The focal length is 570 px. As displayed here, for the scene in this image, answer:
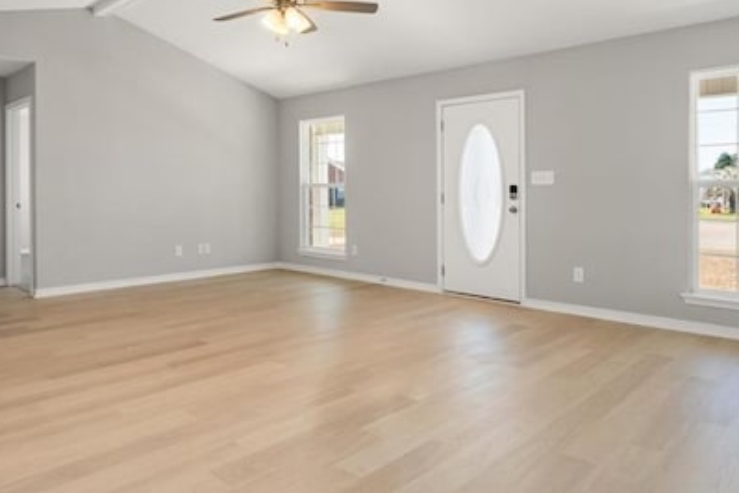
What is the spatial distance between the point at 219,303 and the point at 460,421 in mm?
3549

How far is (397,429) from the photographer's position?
2813 mm

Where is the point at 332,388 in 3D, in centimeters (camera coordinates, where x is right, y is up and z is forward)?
(-22, -81, 338)

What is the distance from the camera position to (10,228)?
22.1 ft

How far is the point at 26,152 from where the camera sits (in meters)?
6.46

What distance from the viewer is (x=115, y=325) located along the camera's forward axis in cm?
489

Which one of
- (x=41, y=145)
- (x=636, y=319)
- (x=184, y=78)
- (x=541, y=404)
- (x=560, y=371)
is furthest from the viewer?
(x=184, y=78)

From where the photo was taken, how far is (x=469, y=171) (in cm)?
611

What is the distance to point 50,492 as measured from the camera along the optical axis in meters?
2.21

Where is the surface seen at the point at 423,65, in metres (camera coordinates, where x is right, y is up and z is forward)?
(0.59, 2.01, 6.21)

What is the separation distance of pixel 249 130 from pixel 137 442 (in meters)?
5.83

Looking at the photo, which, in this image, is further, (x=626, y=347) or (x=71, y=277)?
(x=71, y=277)

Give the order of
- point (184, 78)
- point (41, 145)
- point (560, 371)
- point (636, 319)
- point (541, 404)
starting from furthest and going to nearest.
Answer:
point (184, 78)
point (41, 145)
point (636, 319)
point (560, 371)
point (541, 404)

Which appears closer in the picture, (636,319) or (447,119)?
(636,319)

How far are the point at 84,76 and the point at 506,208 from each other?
15.8ft

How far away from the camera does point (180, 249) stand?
23.7 feet

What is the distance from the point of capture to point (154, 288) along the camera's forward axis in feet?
22.0

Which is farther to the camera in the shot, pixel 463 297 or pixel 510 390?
pixel 463 297

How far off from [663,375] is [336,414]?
2077mm

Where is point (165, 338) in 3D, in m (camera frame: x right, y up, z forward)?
(-1.59, -0.70, 4.49)

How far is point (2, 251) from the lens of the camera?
22.5 ft

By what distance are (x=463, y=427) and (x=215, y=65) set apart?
20.0 ft

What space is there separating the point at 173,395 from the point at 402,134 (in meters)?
4.34
